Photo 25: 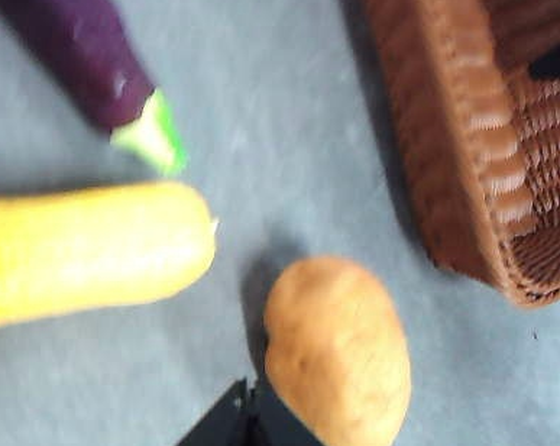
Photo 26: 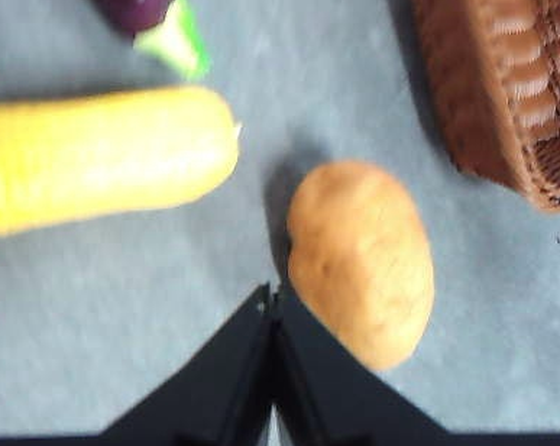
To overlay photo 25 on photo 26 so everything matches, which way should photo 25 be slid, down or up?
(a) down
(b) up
(b)

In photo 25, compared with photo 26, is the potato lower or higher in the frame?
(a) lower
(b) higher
(a)

